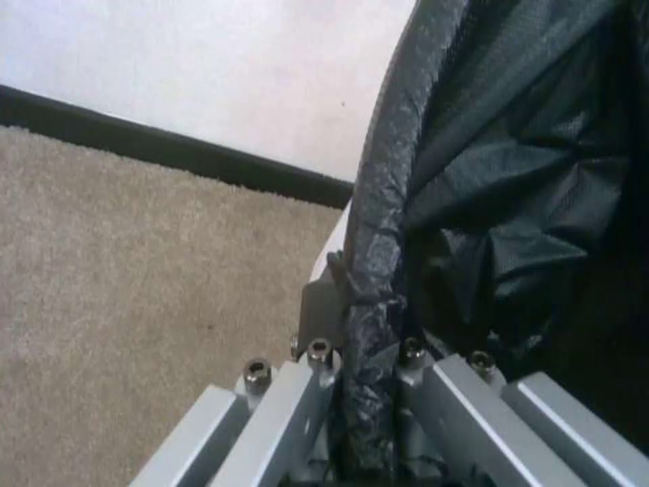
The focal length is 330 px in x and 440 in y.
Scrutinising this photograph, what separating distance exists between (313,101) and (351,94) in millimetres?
57

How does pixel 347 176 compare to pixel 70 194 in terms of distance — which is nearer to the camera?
pixel 70 194

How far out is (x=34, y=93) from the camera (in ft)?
1.444

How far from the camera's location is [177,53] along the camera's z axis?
0.429 m

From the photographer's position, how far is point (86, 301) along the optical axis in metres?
0.409

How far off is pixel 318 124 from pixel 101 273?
34.5cm

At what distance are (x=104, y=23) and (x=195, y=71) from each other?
0.355ft

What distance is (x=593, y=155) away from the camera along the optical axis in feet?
0.537

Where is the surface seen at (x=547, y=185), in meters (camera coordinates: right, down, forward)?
(0.117, -0.024, 0.171)

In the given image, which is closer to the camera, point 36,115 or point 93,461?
point 93,461

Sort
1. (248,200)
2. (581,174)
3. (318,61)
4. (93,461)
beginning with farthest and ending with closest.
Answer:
1. (248,200)
2. (318,61)
3. (93,461)
4. (581,174)

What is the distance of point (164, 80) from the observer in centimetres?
45.2

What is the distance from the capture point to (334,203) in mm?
616

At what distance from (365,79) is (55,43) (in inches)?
15.76

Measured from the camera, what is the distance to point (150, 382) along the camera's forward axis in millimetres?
399

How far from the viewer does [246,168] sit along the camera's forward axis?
0.553 meters

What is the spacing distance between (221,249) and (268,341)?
0.131 metres

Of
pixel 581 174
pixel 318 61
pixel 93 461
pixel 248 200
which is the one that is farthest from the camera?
pixel 248 200

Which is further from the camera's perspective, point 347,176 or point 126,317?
point 347,176

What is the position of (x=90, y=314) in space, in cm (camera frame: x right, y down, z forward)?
(-28.9, 6.4, 40.5)

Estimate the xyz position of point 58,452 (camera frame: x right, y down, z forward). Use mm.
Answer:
(-278, 162, 341)

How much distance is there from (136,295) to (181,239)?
0.088 m

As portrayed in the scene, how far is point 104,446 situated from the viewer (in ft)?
1.175
